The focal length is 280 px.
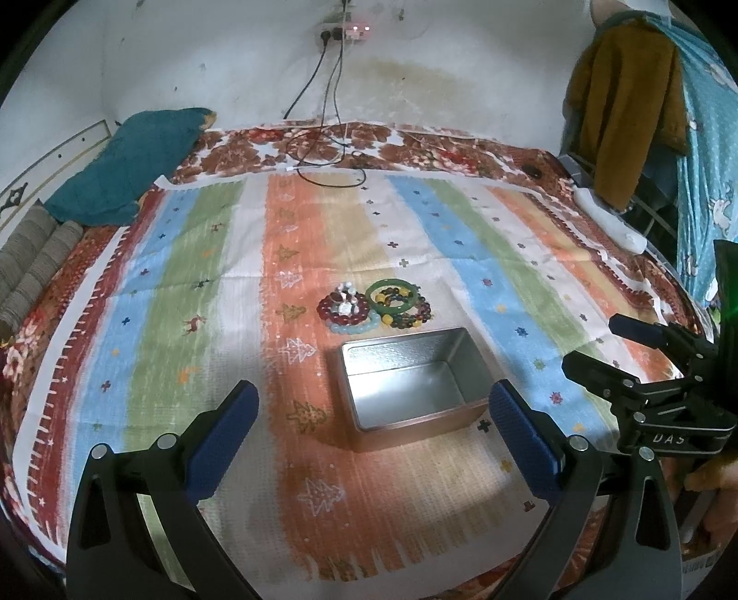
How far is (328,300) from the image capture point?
1.263 ft

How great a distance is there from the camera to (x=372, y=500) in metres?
0.214

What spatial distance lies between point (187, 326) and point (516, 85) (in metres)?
1.421

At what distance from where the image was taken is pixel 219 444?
0.074 m

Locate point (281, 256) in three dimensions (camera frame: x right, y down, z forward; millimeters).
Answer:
(-149, -77, 435)

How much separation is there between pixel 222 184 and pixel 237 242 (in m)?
0.290

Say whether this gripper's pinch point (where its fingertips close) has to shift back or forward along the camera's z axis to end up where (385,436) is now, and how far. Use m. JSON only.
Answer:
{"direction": "forward", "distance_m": 0.096}

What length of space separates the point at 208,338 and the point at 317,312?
0.148 meters

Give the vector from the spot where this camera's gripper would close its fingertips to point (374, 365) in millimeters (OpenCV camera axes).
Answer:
(1, 30, 171)

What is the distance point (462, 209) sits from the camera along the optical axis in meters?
0.658

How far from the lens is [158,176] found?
0.548 metres

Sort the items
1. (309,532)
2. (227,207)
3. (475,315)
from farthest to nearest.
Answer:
(227,207)
(475,315)
(309,532)

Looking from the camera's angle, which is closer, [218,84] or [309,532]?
[309,532]

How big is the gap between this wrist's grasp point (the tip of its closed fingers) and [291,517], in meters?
0.177

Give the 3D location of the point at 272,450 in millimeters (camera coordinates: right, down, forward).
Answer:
(-95, 137, 231)

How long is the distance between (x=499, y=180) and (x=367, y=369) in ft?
3.014

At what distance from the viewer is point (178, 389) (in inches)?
10.06

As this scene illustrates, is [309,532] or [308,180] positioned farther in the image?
[308,180]

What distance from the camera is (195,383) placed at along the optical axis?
266 mm

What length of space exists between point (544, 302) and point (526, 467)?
471 mm

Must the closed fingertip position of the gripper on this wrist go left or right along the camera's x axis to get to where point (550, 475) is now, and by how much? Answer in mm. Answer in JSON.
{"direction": "right", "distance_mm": 49}

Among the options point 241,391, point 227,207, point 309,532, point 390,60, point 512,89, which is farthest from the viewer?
point 512,89

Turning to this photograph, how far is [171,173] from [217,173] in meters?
0.154

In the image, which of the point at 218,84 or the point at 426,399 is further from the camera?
the point at 218,84

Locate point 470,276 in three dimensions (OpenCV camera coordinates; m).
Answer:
(0.166, -0.049, 0.466)

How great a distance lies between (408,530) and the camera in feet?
0.633

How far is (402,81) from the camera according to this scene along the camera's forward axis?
82.1 centimetres
